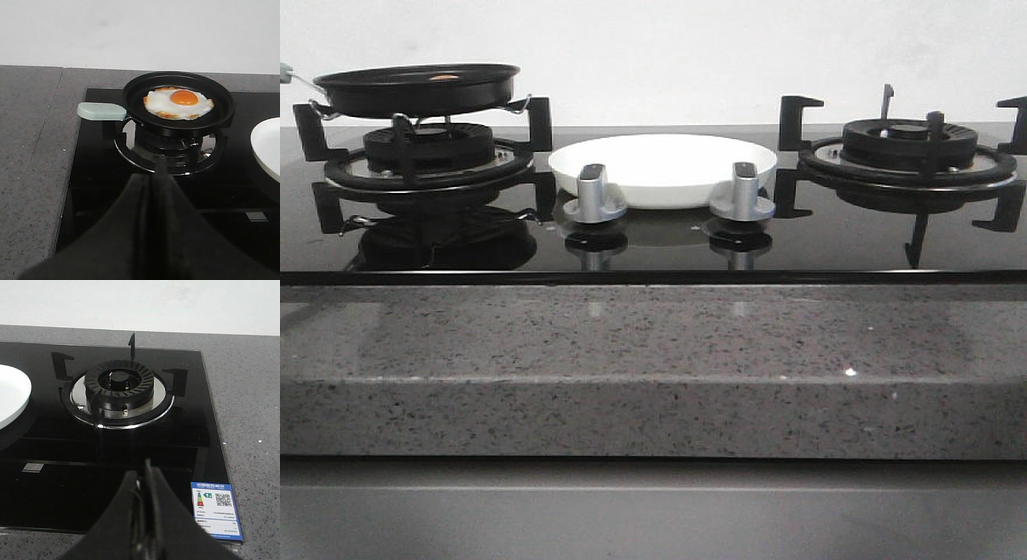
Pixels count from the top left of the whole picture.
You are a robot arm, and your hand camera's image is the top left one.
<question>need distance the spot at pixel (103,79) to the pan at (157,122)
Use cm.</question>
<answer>About 31.5 cm, straight-line.</answer>
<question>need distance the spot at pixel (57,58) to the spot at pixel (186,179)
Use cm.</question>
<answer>About 43.7 cm, straight-line.</answer>
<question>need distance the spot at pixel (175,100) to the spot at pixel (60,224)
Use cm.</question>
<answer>About 23.4 cm, straight-line.</answer>
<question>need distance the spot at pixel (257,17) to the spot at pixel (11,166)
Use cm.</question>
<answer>About 57.1 cm, straight-line.</answer>
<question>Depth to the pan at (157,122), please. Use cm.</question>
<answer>Estimated at 41.6 cm.</answer>
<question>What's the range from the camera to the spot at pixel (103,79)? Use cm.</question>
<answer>Somewhere near 69.3 cm.</answer>
